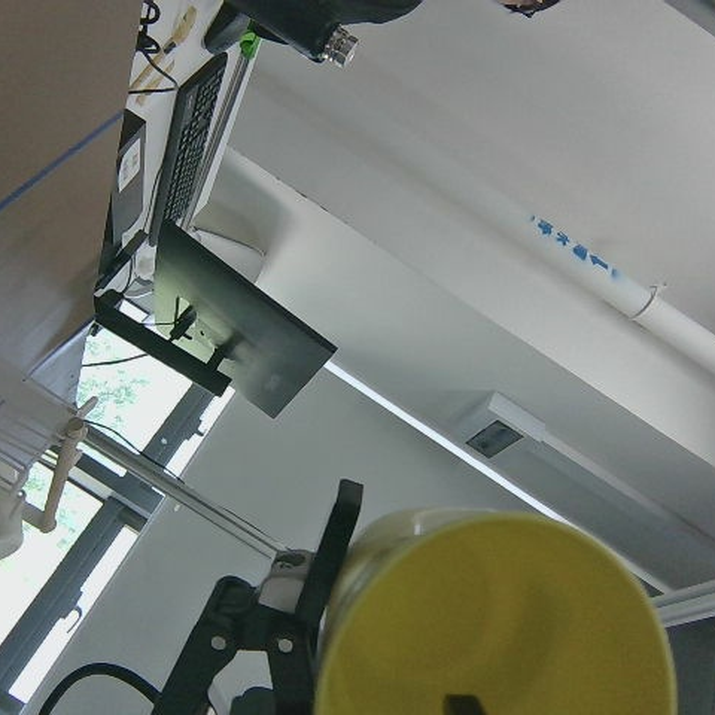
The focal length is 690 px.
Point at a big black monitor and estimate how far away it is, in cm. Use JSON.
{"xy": [228, 334], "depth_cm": 117.8}
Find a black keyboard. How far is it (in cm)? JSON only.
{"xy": [195, 100], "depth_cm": 119.5}
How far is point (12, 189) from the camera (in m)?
0.627
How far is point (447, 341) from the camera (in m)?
2.579
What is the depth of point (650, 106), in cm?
236.4
